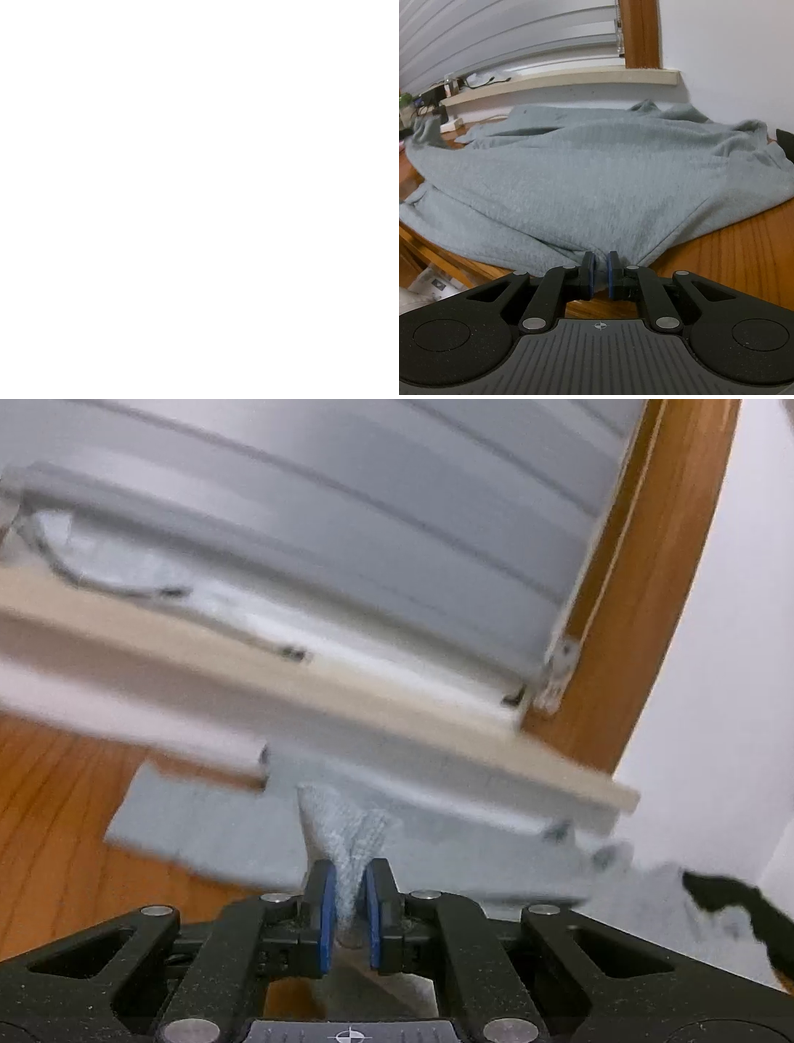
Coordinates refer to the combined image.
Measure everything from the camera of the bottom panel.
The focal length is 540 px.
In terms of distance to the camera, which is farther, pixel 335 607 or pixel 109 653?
pixel 335 607

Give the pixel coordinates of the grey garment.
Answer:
(339,834)

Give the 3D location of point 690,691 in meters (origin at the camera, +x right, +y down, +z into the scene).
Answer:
(0.386, -0.041, 0.643)

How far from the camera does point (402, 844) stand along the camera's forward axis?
44.1 centimetres

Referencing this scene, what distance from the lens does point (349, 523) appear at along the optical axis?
510 millimetres

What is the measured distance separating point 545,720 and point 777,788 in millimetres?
566

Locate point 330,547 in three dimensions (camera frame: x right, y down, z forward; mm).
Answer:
(-63, -169, 512)

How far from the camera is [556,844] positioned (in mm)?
596

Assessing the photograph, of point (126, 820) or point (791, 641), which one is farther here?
point (791, 641)

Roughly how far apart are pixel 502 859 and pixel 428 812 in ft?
0.28

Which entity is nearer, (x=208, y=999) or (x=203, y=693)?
(x=208, y=999)

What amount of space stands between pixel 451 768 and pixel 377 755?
81 millimetres

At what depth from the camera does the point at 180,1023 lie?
0.06m

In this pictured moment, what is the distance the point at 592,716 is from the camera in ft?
1.90

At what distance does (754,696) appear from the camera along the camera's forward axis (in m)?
0.70

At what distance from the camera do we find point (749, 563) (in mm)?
623

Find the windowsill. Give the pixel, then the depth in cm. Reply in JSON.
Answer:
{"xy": [267, 681], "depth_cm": 41.5}

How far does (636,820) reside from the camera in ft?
2.22

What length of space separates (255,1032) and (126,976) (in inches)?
0.89
